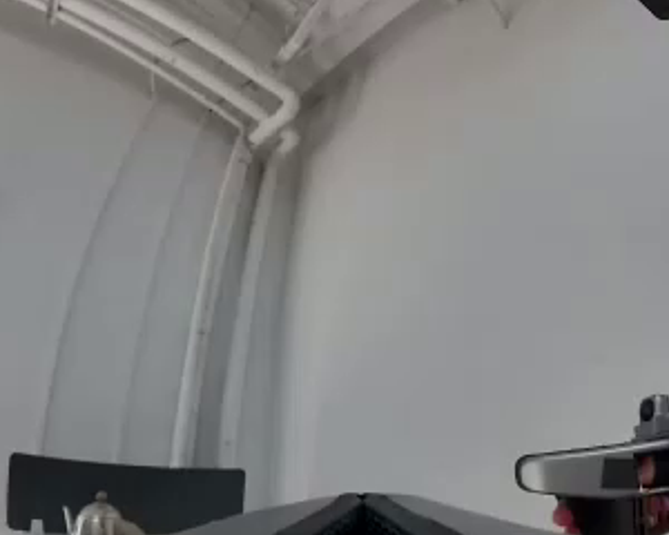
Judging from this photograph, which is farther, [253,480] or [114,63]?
[114,63]

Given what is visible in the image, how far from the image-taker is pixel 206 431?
51.53 inches

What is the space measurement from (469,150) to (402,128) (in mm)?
474

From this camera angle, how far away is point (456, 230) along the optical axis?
120.0 cm

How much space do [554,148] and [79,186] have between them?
186.1 centimetres

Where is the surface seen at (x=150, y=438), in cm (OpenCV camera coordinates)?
(-77.8, 67.5, 119.0)

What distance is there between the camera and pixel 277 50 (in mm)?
2042

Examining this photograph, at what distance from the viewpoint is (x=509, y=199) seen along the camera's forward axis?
42.69 inches

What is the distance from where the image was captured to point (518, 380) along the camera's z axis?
836 millimetres

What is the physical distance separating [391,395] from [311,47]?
2.102 meters

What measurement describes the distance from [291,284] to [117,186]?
986mm

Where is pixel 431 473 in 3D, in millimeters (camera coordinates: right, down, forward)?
(303, 642, 899)

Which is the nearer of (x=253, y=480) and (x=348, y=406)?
(x=348, y=406)

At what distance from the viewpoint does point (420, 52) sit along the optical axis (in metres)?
1.831

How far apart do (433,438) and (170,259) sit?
1353 millimetres

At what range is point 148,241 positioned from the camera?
1.463 metres

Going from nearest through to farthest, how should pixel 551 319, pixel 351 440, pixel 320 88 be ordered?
pixel 551 319, pixel 351 440, pixel 320 88

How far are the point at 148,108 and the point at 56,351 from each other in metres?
1.272

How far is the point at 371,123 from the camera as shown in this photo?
188.5 centimetres

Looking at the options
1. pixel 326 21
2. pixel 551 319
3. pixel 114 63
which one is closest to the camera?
pixel 551 319

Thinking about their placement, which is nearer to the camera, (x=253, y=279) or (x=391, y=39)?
(x=253, y=279)

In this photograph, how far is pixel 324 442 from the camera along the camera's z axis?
1.263 m

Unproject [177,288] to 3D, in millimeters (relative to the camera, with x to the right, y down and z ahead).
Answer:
(-725, 81, 1495)
